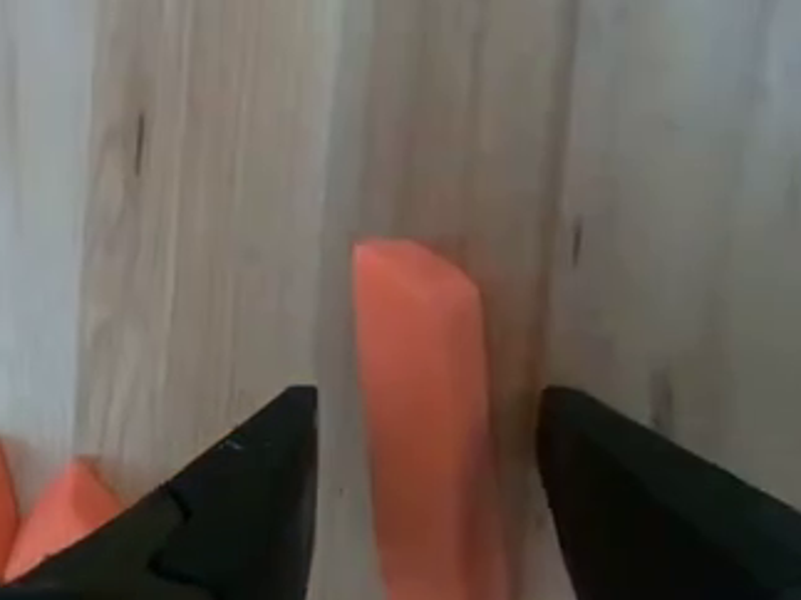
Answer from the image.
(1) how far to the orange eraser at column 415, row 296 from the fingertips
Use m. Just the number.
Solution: 0.022
